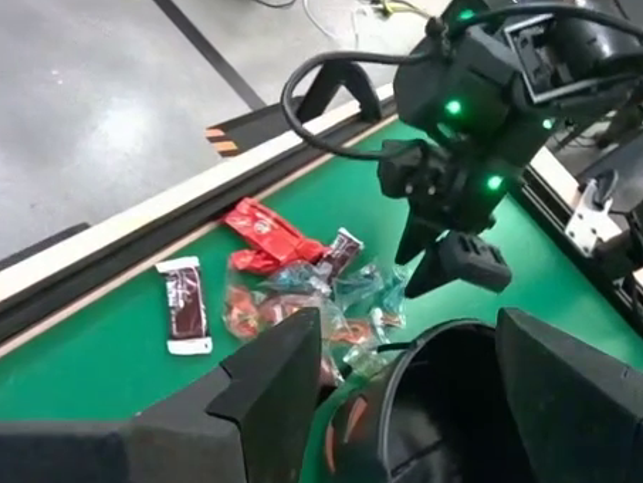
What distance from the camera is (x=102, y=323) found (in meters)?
0.348

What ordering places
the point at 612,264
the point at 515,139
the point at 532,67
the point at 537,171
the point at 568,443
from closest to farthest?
the point at 568,443, the point at 532,67, the point at 515,139, the point at 612,264, the point at 537,171

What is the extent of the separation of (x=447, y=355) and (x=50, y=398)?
0.274 m

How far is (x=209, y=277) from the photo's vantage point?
39.5cm

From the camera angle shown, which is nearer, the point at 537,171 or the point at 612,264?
the point at 612,264

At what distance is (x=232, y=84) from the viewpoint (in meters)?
1.744

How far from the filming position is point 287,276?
39.3 cm

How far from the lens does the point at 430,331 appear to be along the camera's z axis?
28.8 centimetres

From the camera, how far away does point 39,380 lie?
1.038 feet

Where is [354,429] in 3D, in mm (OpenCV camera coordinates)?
(20, 116, 279)

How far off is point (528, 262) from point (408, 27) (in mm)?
2262

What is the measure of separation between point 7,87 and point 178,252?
131.3 cm

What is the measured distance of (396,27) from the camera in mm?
2447

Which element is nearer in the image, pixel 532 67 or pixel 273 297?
pixel 532 67

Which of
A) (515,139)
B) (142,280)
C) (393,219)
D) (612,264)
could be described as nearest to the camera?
(515,139)

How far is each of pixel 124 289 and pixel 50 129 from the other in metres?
1.220

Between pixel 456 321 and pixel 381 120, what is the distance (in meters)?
0.342

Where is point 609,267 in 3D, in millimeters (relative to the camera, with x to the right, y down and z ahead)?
(405, 37, 604)

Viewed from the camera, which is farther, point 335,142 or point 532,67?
point 335,142

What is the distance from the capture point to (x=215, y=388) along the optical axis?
0.227 ft

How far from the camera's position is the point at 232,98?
1708 mm

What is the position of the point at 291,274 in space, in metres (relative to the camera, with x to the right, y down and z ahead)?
(-0.024, 0.028, 0.395)

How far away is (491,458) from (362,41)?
7.257 feet
